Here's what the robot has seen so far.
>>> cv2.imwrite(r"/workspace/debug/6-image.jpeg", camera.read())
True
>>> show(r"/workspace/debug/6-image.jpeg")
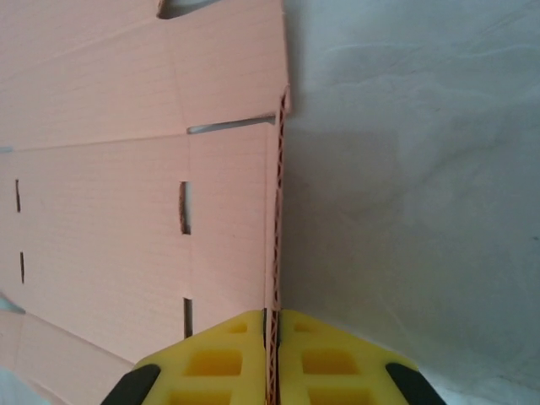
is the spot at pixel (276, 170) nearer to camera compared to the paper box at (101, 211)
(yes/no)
Yes
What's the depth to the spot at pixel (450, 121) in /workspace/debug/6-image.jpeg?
7.8 centimeters
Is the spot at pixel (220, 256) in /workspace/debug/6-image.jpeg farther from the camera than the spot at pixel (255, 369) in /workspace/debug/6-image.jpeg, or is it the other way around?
The spot at pixel (220, 256) in /workspace/debug/6-image.jpeg
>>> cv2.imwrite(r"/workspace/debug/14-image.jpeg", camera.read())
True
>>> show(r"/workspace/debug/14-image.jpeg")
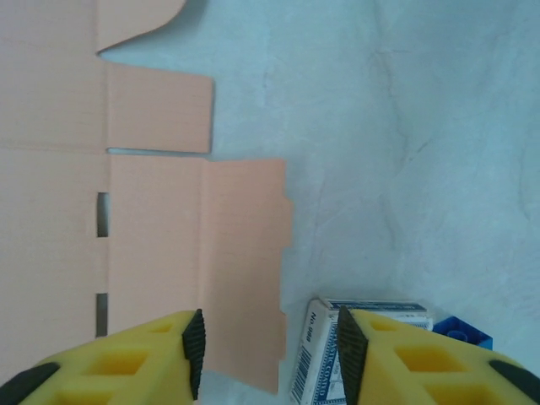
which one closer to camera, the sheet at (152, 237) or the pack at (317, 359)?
The sheet
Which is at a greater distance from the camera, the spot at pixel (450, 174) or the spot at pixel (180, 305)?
The spot at pixel (450, 174)
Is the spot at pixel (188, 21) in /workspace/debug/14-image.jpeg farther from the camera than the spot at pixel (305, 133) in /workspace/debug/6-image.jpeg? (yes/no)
Yes
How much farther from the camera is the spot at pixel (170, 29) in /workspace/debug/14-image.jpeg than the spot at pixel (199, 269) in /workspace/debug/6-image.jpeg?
2.2 centimeters
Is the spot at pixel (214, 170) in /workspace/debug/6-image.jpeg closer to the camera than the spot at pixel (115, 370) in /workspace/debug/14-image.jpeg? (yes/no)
No
